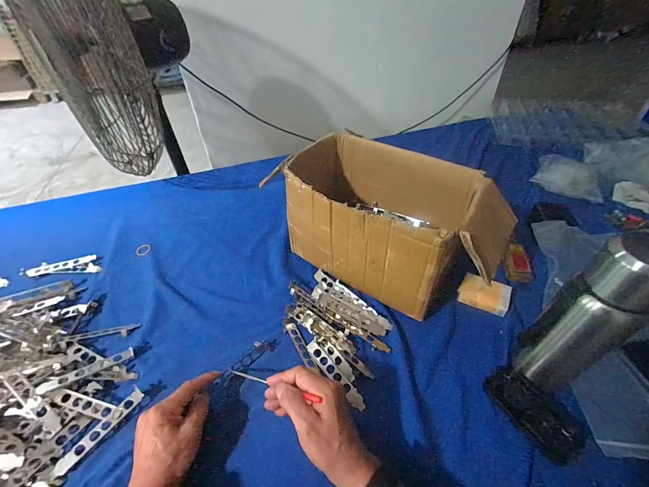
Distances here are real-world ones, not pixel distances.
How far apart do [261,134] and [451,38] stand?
74.9 centimetres

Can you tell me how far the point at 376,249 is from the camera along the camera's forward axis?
0.464m

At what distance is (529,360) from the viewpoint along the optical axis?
0.422 metres

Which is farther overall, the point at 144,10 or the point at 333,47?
the point at 333,47

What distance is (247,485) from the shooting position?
0.372m

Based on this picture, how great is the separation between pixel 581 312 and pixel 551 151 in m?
0.730

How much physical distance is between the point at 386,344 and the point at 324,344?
0.099 meters

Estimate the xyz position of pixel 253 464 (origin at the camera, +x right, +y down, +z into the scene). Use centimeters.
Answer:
(-8.8, 27.5, 38.4)

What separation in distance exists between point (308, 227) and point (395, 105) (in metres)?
0.931

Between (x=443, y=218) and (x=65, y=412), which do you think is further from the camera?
(x=443, y=218)

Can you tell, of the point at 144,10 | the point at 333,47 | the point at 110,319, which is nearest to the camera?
the point at 110,319

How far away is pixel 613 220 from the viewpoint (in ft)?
2.169

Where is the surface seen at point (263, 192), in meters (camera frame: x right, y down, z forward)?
(-0.161, -0.135, 0.815)

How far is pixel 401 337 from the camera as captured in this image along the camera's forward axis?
496 mm

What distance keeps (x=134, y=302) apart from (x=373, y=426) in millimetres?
469

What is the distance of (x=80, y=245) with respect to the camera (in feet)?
2.339

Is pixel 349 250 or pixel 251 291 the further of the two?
pixel 251 291

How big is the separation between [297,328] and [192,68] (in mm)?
926

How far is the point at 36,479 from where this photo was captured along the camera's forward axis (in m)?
0.371

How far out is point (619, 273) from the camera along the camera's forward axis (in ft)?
0.967

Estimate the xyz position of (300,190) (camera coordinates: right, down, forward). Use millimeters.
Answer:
(-38, -82, 483)

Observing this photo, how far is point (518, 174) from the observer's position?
78.6cm

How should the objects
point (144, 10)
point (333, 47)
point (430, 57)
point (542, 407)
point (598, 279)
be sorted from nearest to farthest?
1. point (598, 279)
2. point (542, 407)
3. point (144, 10)
4. point (333, 47)
5. point (430, 57)
